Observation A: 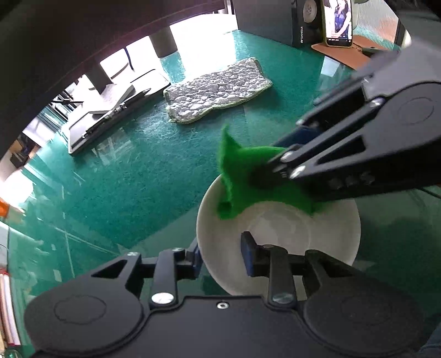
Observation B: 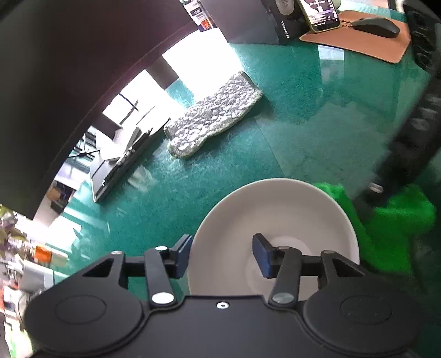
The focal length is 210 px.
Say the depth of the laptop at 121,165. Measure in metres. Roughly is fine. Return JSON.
{"result_m": 0.34}
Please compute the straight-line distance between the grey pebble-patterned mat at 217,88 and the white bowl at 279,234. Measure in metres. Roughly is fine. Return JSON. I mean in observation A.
{"result_m": 0.23}
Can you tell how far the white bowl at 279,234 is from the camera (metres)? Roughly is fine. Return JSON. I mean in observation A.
{"result_m": 0.15}
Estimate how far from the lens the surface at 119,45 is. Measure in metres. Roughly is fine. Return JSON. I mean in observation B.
{"result_m": 0.24}
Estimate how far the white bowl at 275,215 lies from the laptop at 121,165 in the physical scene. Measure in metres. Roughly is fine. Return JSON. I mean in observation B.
{"result_m": 0.31}
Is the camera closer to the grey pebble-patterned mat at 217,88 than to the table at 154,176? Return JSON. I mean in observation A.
{"result": false}
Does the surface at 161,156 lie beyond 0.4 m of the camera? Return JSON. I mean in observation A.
{"result": false}
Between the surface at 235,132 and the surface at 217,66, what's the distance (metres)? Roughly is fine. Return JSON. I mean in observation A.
{"result_m": 0.19}
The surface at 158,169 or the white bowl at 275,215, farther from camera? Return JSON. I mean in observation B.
{"result": "surface at 158,169"}
